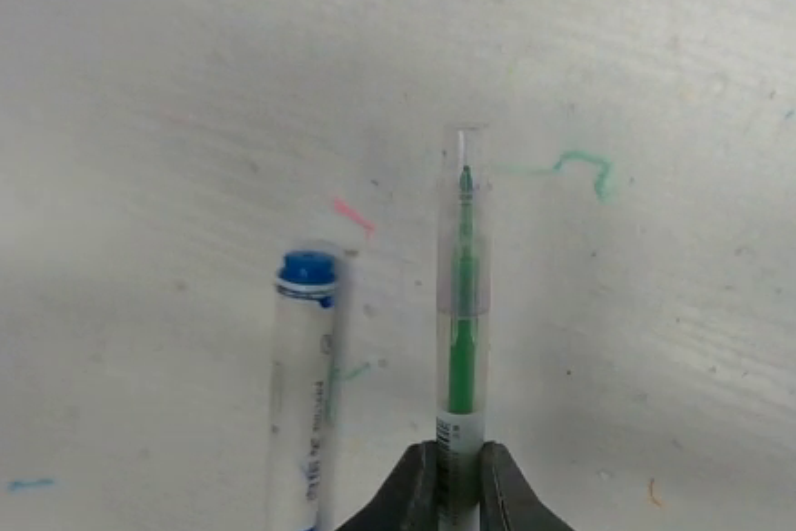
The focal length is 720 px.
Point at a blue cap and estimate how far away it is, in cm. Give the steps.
Position in the image: (308, 268)
Edges: (282, 267), (335, 267)
Span in the image = 335 - 282 = 53 px
Real span ≈ 1.4 cm
Depth = focal length · real span / span in the image = 720 · 1.4 / 53 = 19.0 cm
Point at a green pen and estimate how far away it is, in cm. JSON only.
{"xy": [464, 240], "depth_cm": 18.6}
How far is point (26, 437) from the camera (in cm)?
21.9
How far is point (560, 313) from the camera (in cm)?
19.1
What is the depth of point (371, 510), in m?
0.106
